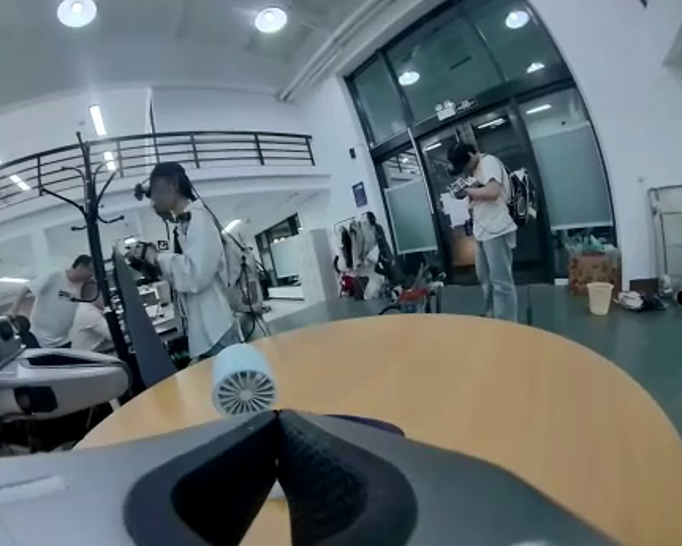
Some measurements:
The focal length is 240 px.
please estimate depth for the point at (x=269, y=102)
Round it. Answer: 148 in
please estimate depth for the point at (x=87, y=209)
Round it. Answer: 20 in
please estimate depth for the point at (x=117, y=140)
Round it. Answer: 86 in
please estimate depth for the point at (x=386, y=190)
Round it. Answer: 152 in
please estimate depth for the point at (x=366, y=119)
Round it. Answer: 146 in
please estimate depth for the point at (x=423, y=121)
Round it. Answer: 122 in
